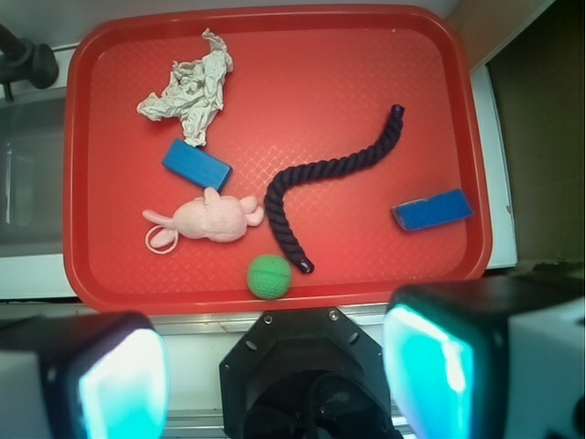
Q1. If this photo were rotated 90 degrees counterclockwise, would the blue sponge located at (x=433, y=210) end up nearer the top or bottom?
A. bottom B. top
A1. B

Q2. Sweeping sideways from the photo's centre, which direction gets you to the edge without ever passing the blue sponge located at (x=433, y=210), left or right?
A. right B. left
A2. B

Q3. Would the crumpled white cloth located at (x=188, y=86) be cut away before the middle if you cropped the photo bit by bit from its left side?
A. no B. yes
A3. B

